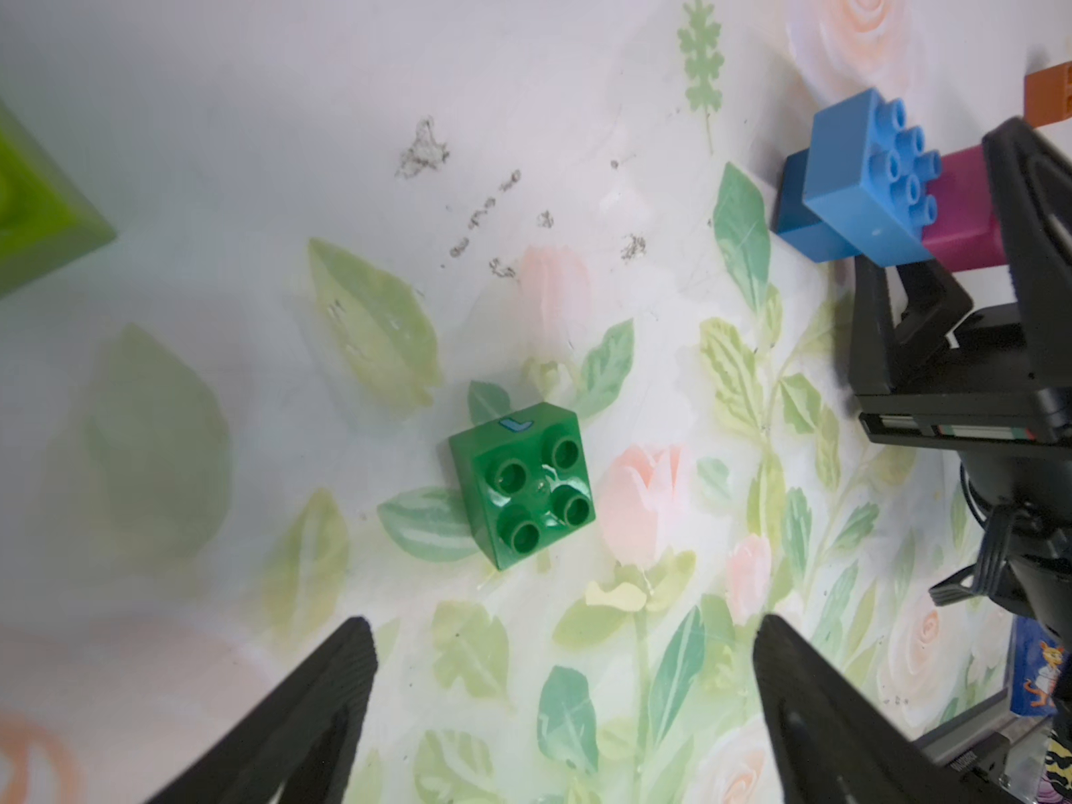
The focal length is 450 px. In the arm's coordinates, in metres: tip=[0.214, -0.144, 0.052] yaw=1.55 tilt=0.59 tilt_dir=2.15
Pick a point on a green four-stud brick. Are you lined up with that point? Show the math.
Green four-stud brick: pixel (522, 484)
Spot straight below the gripper: (515, 575)
Offset right in the picture ≈ 0.001 m
Offset up in the picture ≈ 0.025 m
Picture right, in the arm's axes = (cos(yaw), sin(yaw)) = (cos(1.55), sin(1.55)) = (0.021, 1.000)
Picture up, in the arm's axes = (-sin(yaw), cos(yaw)) = (-1.000, 0.021)
Move = offset right × picture right + offset up × picture up = 0.001 × (0.021, 1.000) + 0.025 × (-1.000, 0.021) = (-0.025, 0.002) m
New position = tip + move = (0.214, -0.144) + (-0.025, 0.002) = (0.189, -0.142) m
Length of the move = √((-0.025)² + 0.002²) = 0.025 m
Lined up (within 0.02 m)? 0.025 ≥ 0.02, so no
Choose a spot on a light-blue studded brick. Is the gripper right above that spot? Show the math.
Light-blue studded brick: pixel (865, 187)
Spot straight below the gripper: (515, 575)
Offset right in the picture ≈ 0.117 m
Offset up in the picture ≈ 0.102 m
Picture right, in the arm's axes = (cos(yaw), sin(yaw)) = (cos(1.55), sin(1.55)) = (0.021, 1.000)
Picture up, in the arm's axes = (-sin(yaw), cos(yaw)) = (-1.000, 0.021)
Move = offset right × picture right + offset up × picture up = 0.117 × (0.021, 1.000) + 0.102 × (-1.000, 0.021) = (-0.100, 0.119) m
New position = tip + move = (0.214, -0.144) + (-0.100, 0.119) = (0.114, -0.025) m
Length of the move = √((-0.100)² + 0.119²) = 0.155 m
Lined up (within 0.02 m)? 0.155 ≥ 0.02, so no
